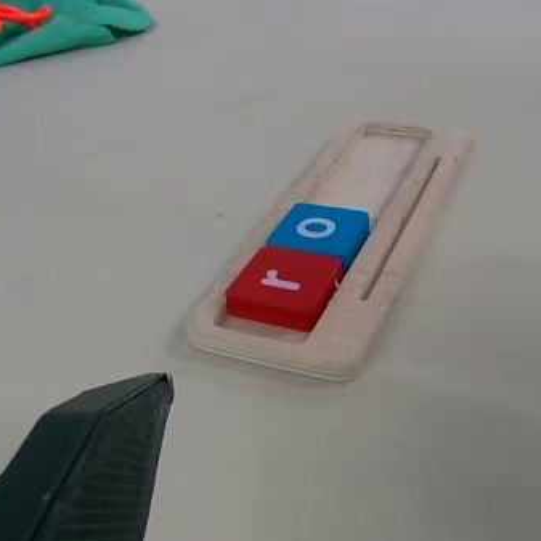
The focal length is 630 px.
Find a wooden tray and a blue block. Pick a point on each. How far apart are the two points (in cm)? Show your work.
Wooden tray: at (394, 172), depth: about 28.5 cm
Blue block: at (329, 230), depth: about 23.6 cm
Gap across the image: about 4.7 cm
Depth gap = 28.5 - 23.6 = 4.9 cm
Distance = sqrt(gap across the image^2 + depth gap^2) = sqrt(4.7^2 + 4.9^2) = 6.8 cm
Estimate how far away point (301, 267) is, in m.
0.219
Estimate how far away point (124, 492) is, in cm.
7.8
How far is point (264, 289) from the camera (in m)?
0.211
